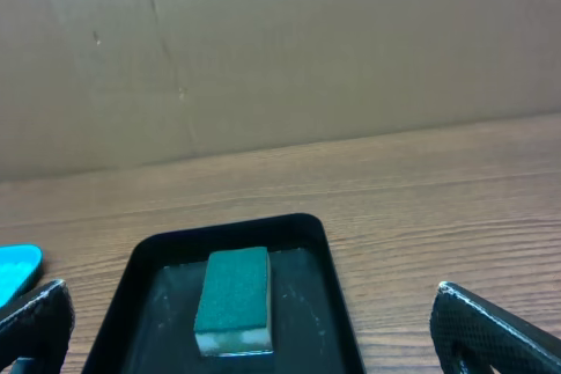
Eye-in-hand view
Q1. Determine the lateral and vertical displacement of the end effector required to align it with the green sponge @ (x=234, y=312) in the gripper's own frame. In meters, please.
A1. left 0.013 meters and down 0.153 meters

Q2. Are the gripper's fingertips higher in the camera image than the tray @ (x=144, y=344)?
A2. yes

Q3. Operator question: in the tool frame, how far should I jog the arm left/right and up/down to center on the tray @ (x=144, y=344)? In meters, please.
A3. left 0.090 meters and down 0.198 meters

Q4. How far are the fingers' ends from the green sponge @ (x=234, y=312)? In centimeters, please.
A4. 21.1 centimeters

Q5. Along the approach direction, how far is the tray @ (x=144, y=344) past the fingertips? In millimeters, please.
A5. 151 millimeters

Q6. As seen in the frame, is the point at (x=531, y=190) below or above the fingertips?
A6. above

